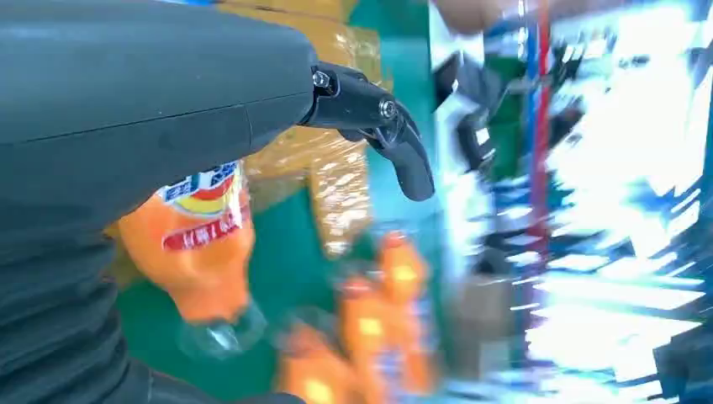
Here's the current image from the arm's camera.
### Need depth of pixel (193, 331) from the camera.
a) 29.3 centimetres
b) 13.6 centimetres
a) 29.3 centimetres

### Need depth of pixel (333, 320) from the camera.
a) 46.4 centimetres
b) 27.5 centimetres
a) 46.4 centimetres

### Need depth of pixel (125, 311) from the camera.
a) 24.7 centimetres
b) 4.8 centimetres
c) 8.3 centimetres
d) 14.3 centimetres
a) 24.7 centimetres

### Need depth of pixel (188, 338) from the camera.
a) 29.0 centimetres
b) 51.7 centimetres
a) 29.0 centimetres

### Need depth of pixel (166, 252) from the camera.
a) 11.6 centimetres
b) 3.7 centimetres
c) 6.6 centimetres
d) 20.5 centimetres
d) 20.5 centimetres

